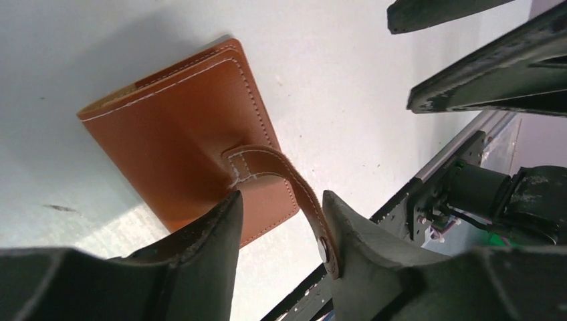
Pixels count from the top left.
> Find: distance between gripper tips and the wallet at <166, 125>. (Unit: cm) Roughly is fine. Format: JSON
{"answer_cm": 7}
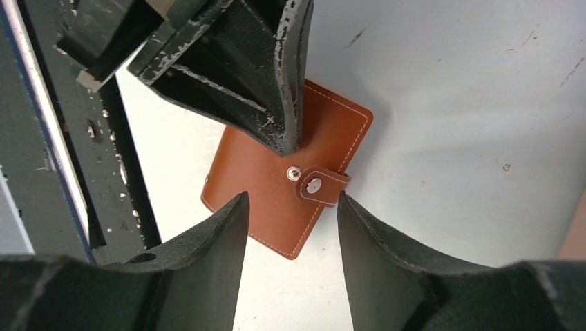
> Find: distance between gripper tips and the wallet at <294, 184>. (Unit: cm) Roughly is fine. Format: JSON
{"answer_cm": 3}
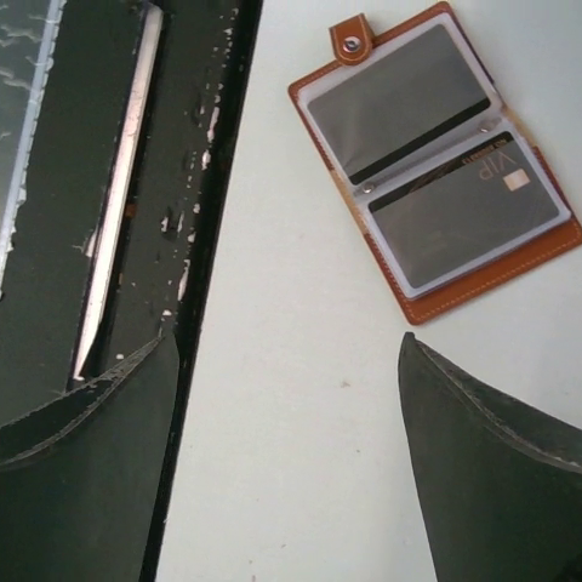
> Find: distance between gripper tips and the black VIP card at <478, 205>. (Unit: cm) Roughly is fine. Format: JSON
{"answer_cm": 17}
